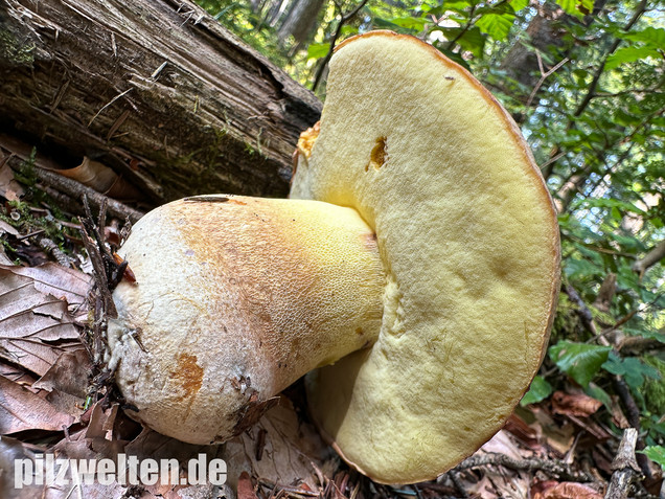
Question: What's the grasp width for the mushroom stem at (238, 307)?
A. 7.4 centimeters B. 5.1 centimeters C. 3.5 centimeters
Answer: B

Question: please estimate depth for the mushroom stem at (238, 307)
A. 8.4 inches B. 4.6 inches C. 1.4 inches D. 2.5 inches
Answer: B

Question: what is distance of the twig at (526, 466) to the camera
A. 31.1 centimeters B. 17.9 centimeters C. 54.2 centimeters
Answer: B

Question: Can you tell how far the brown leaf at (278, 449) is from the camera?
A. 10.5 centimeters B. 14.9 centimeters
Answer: B

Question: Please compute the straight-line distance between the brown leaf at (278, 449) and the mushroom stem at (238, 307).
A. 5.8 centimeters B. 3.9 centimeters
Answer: A

